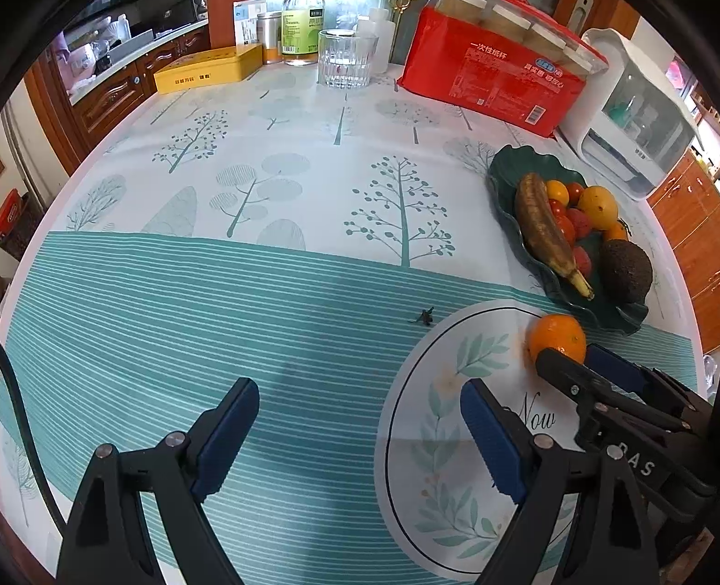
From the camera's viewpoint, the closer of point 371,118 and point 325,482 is point 325,482.
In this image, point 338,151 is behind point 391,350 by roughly 8.0cm.
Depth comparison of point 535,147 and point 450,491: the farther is point 535,147.
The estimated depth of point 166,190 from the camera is 20.1cm.
